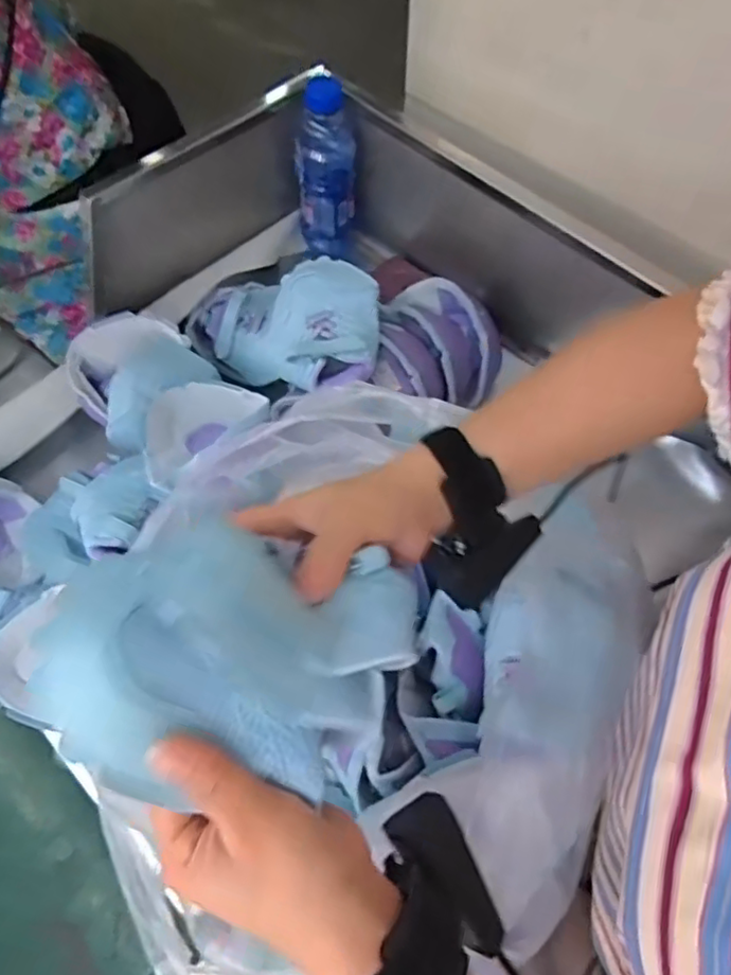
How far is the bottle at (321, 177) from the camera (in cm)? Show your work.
Edge pixels: (324, 74), (324, 255)
True size ≈ 22.0 cm
Size in pixels = 255 - 74 = 181 px
Focal length ≈ 640 px
Distance from the camera = focal length · true size / size in pixels = 640 · 22.0 / 181 = 77.8 cm
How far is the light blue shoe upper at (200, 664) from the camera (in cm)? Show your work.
Edge pixels: (37, 659), (417, 659)
True size ≈ 16.7 cm
Size in pixels = 417 - 37 = 380 px
Distance from the camera = focal length · true size / size in pixels = 640 · 16.7 / 380 = 28.1 cm
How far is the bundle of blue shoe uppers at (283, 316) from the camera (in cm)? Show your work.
Edge pixels: (186, 332), (378, 293)
True size ≈ 20.8 cm
Size in pixels = √((378 - 186)² + (332 - 293)²) = 196 px
Distance from the camera = focal length · true size / size in pixels = 640 · 20.8 / 196 = 67.9 cm
